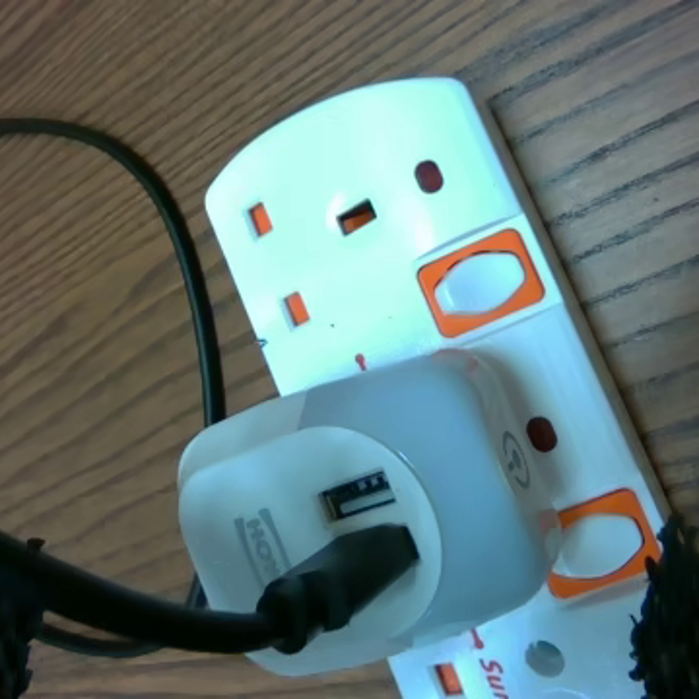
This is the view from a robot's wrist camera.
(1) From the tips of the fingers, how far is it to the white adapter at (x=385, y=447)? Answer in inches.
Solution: 0.8 in
